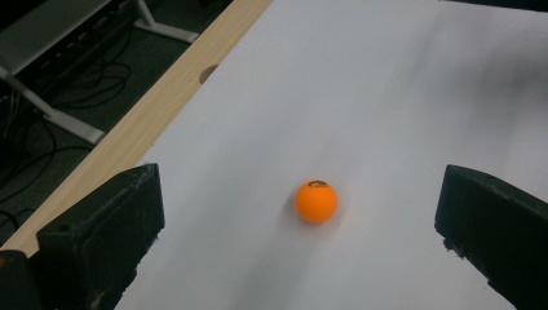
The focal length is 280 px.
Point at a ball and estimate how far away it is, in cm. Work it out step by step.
Location: (317, 202)
Edge pixels: (294, 202), (337, 202)
Size in the image = 337 - 294 = 43 px
Actual size ~ 4.0 cm
Distance from the camera = focal length * actual size / size in the image = 280 * 4.0 / 43 = 26.0 cm
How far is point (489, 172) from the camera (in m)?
0.282
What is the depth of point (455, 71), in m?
0.352
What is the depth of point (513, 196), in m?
0.064
